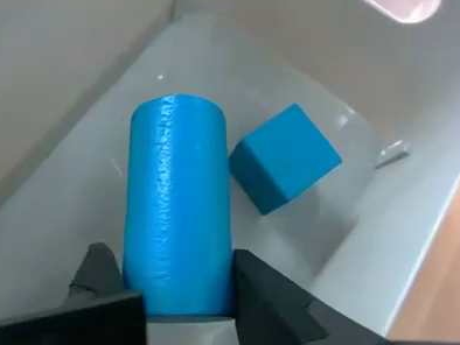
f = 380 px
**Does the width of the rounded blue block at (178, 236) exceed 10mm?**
Yes.

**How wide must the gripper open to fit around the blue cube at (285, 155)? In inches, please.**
roughly 1.5in

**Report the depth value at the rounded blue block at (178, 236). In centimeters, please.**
Estimated at 9.4cm.

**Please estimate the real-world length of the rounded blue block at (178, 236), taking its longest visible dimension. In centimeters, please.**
5.9cm end to end.

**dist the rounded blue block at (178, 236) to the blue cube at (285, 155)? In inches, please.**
Straight line: 2.7in.

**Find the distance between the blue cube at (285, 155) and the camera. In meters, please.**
0.142m from the camera.

